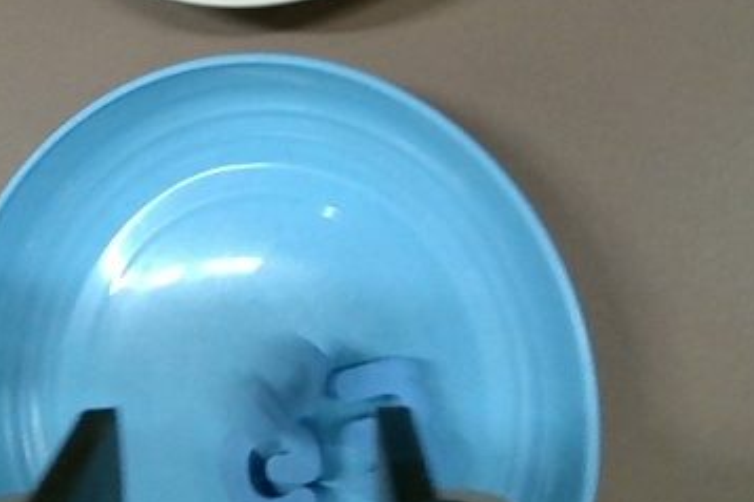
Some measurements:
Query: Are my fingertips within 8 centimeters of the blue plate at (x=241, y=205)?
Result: no
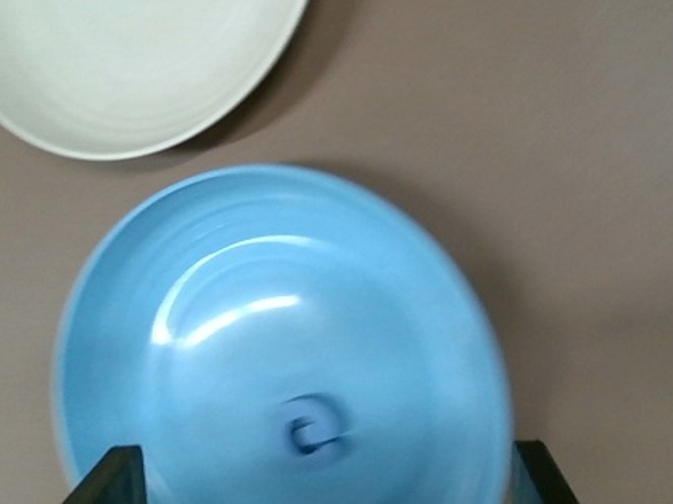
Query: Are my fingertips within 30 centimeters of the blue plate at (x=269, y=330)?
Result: yes
